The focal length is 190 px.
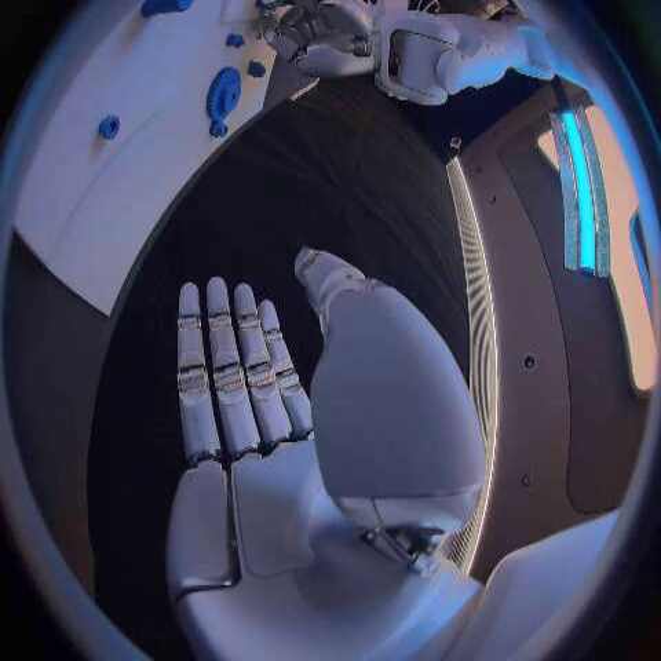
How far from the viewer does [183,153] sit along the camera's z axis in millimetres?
151

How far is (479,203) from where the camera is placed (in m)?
1.281

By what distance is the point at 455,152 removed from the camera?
5.300ft

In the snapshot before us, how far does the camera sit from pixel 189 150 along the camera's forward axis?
0.519ft

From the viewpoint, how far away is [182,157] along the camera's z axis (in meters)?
0.153

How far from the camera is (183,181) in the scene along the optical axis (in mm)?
182

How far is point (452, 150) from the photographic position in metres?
1.619
